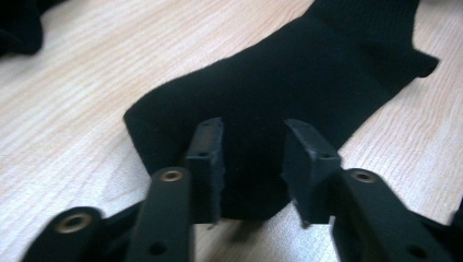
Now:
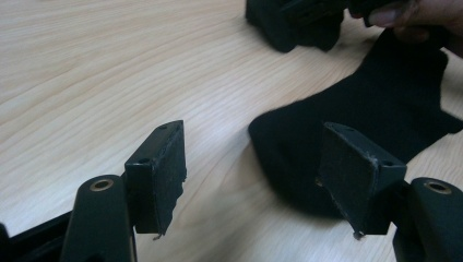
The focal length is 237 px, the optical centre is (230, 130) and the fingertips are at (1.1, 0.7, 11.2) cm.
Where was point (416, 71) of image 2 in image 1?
[384, 2]
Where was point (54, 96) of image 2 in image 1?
out of view
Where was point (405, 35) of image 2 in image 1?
out of view
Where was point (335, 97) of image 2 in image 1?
[274, 50]
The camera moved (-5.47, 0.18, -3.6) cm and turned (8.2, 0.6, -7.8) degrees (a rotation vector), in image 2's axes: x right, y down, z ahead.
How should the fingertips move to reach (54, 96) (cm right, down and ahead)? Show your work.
In image 1: out of view, so can't triangulate
Estimated depth ~ 14.8 cm
Right of the camera = (x - centre x) * depth / focal length = (54 - 230) * 14.8 / 237 = -11.0 cm
Down from the camera = (y - centre y) * depth / focal length = (96 - 130) * 14.8 / 237 = -2.1 cm
Offset = (right, down, depth) - fingertips = (-11.0, -2.1, 14.8) - (1.1, 0.7, 11.2) = (-12.1, -2.8, 3.6) cm
Between the fingers? no
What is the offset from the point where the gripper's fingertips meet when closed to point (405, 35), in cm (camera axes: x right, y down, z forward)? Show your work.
In image 1: out of view, so can't triangulate
Estimated depth ~ 22.1 cm
Right of the camera ~ 16.5 cm
Down from the camera ~ -9.0 cm
Offset = (right, down, depth) - fingertips = (16.5, -9.0, 22.1) - (1.1, 0.7, 11.2) = (15.4, -9.7, 10.9) cm
Between the fingers? no
